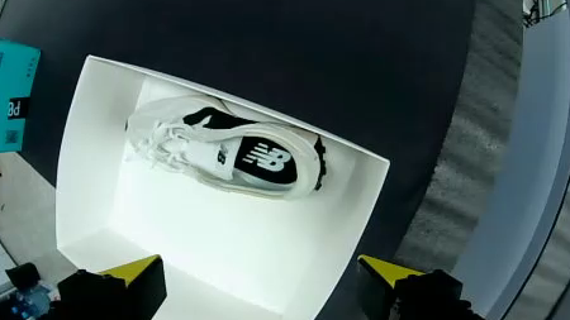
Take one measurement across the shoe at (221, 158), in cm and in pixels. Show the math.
True span ≈ 8.7 cm
Edge pixels: (213, 185), (236, 116)
Span in pixels = √((236 − 213)² + (185 − 116)²) = 73 px
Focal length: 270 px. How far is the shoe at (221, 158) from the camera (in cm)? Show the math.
Depth = focal length × true span / span in pixels = 270 × 8.7 / 73 = 32.2 cm
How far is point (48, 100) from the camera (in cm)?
48.4
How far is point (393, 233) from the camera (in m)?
0.355
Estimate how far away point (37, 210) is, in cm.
164.5
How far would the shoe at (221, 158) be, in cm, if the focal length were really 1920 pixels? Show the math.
Depth = focal length × true span / span in pixels = 1920 × 8.7 / 73 = 228.8 cm
